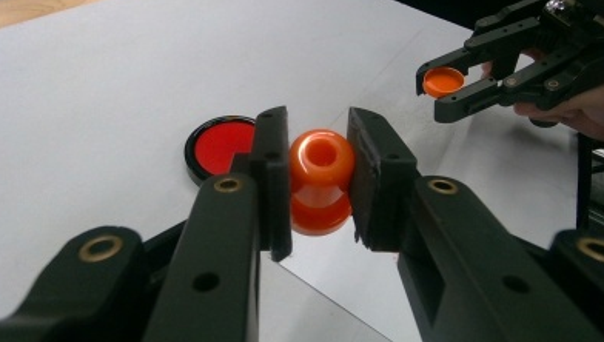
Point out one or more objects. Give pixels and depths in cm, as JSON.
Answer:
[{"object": "shallow orange cap", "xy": [442, 80], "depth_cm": 24.5}, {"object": "orange knob-shaped stamp", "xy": [321, 185], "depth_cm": 9.4}]

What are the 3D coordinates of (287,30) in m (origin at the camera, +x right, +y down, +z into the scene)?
(-0.017, -0.161, 0.380)

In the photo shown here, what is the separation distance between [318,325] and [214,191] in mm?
134

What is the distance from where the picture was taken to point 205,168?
217 mm

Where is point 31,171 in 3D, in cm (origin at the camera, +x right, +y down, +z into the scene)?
(-17.1, 0.0, 20.5)

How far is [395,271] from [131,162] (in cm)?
18.6

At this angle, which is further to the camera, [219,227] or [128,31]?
[128,31]

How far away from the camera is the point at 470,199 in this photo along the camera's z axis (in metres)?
0.070

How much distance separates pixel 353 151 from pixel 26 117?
25.3cm

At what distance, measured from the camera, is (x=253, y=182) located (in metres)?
0.075

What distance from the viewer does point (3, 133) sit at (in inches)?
8.70

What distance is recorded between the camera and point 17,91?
0.811 ft

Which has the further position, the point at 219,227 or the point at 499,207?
the point at 499,207

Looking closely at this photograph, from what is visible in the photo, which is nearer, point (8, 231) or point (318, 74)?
point (8, 231)

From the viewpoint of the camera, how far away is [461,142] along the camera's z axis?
30.0 cm

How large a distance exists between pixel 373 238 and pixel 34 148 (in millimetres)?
238

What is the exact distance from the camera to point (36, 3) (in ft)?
1.178

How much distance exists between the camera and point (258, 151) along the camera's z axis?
0.080 m
